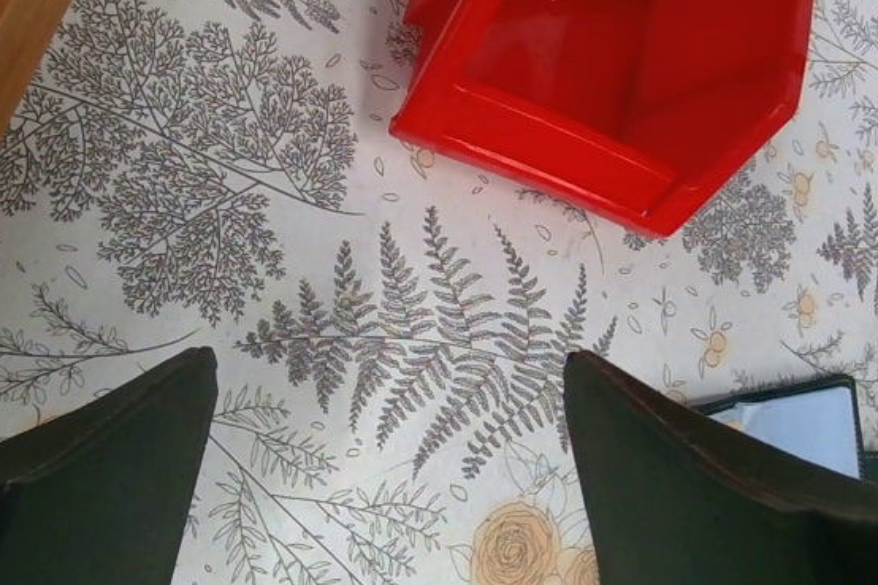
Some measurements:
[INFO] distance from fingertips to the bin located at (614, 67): 203 millimeters
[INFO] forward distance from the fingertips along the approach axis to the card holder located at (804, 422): 69 millimeters
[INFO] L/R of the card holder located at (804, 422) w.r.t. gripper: Right
